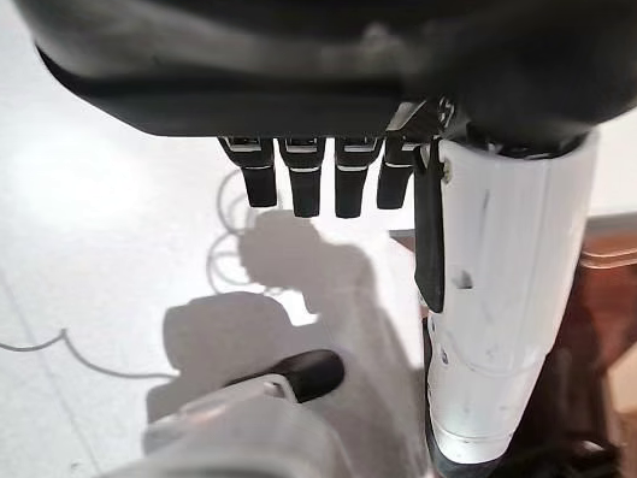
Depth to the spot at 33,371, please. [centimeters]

56.0

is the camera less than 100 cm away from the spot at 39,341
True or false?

True.

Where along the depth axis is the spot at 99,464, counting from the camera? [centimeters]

55.5

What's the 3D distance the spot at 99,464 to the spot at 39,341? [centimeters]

19.2

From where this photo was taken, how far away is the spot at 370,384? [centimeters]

61.2

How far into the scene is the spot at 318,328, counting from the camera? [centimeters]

60.8

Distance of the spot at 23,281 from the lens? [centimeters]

57.0

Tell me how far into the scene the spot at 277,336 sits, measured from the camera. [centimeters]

59.9

